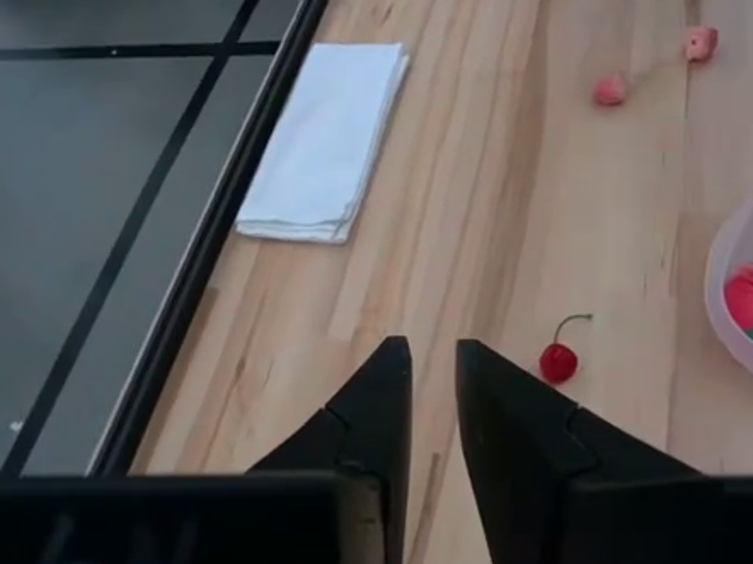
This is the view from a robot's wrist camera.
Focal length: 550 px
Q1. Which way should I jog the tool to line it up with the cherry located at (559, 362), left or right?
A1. Right.

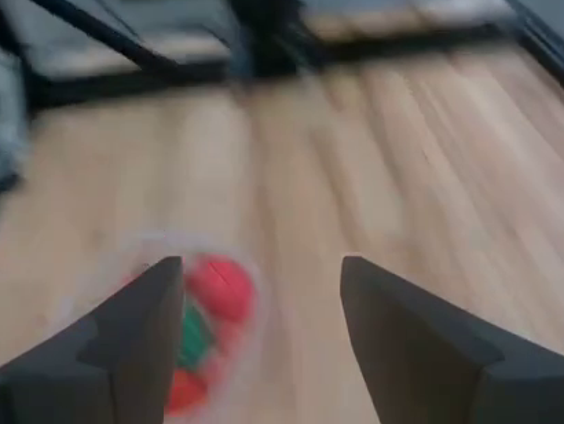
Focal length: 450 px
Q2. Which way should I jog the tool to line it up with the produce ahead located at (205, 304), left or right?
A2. Left.

